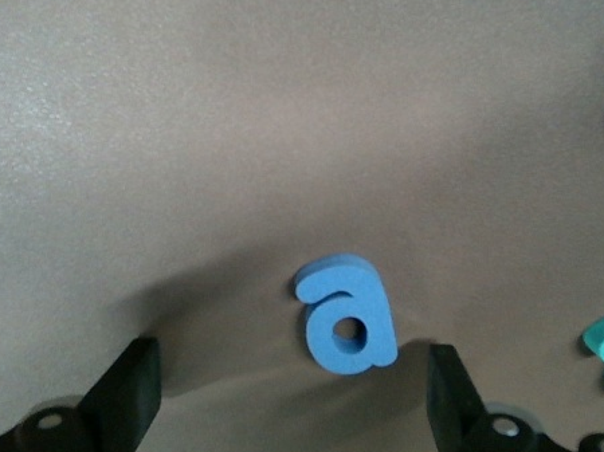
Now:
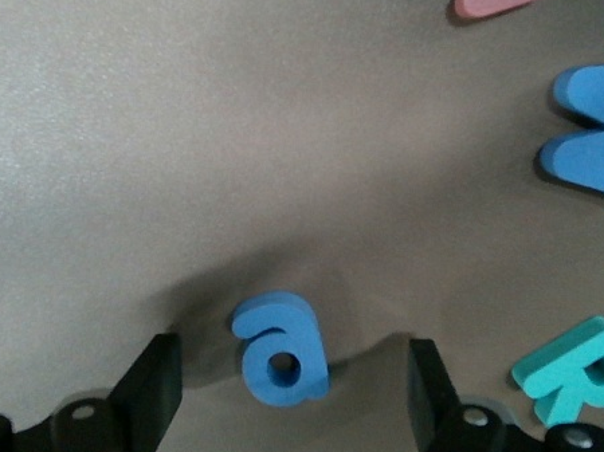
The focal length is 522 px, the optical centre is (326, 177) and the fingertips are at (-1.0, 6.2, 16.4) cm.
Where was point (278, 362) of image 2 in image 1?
[344, 328]
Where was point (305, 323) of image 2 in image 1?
[372, 286]
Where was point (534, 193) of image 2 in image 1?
out of view
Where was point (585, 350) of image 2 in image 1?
out of view
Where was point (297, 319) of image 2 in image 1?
[364, 282]
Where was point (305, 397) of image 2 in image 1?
[372, 364]
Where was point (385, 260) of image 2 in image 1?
[454, 220]
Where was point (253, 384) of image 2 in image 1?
[317, 350]
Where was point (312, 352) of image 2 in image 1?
[379, 316]
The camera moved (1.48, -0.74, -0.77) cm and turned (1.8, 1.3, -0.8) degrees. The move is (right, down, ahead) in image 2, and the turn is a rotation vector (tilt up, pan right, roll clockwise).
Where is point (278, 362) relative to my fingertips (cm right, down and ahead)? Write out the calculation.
In image 1: (344, 328)
Lens distortion: small
Without the rotation = (344, 328) rotated by (-1.8, -1.3, 0.8) degrees = (330, 346)
Parallax in x = 330 - 278 = 52 px
Pixels from centre = 330 - 326 = 4 px
Depth = (focal length · move right - pixels from centre · move ahead) / parallax = (522 · 1.48 - 4 · (-0.77)) / 52 = (772.56 - (-3.08)) / 52 = 775.64 / 52 = 14.9 cm
Right of the camera = (x - centre x) · depth / focal length = (278 - 326) · 14.9 / 522 = -1.4 cm
Down from the camera = (y - centre y) · depth / focal length = (362 - 177) · 14.9 / 522 = 5.3 cm
From the fingertips = (right, down, depth) - fingertips = (-1.4, 5.3, 14.9) - (-1.0, 6.2, 16.4) = (-0.4, -0.9, -1.5) cm
Is that point where the fingertips would close? maybe
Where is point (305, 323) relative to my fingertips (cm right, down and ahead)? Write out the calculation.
In image 1: (372, 286)
Lens distortion: small
Without the rotation = (372, 286) rotated by (-1.8, -1.3, 0.8) degrees = (359, 304)
Parallax in x = 359 - 305 = 54 px
Pixels from centre = 359 - 326 = 33 px
Depth = (focal length · move right - pixels from centre · move ahead) / parallax = (522 · 1.48 - 33 · (-0.77)) / 54 = (772.56 - (-25.41)) / 54 = 797.97 / 54 = 14.8 cm
Right of the camera = (x - centre x) · depth / focal length = (305 - 326) · 14.8 / 522 = -0.6 cm
Down from the camera = (y - centre y) · depth / focal length = (323 - 177) · 14.8 / 522 = 4.1 cm
From the fingertips = (right, down, depth) - fingertips = (-0.6, 4.1, 14.8) - (-1.0, 6.2, 16.4) = (0.4, -2.1, -1.6) cm
Is that point where the fingertips would close? no
